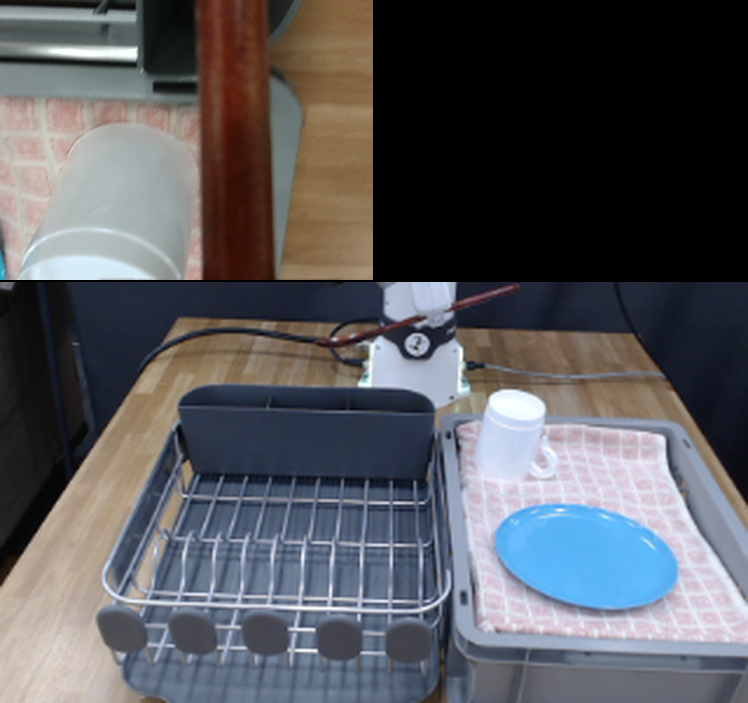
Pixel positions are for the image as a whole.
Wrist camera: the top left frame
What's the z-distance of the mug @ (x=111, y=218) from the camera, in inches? 6.9
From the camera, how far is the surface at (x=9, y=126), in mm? 229
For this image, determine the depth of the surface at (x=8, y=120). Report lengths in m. 0.226
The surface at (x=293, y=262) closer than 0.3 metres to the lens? Nope
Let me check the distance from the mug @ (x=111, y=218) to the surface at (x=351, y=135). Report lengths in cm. 22.7
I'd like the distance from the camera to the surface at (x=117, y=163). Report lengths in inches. 8.0
